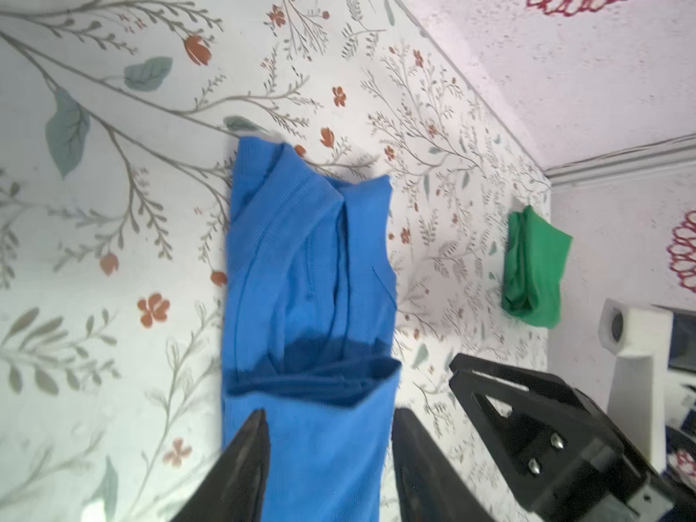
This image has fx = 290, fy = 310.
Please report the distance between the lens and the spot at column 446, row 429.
Roughly 33.9 cm.
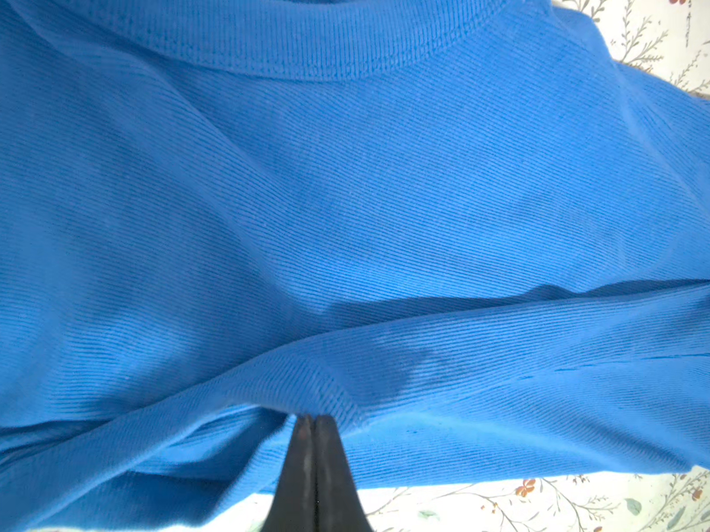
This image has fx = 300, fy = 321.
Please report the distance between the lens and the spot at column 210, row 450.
Roughly 12.8 cm.
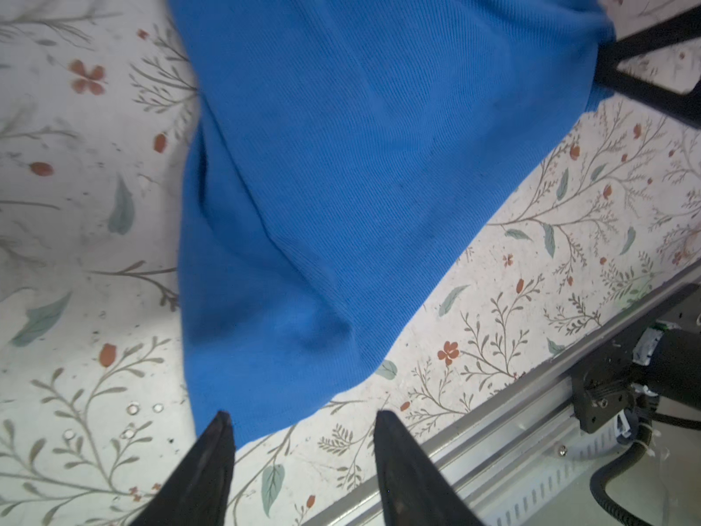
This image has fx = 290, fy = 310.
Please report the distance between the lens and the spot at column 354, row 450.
Roughly 20.6 cm.
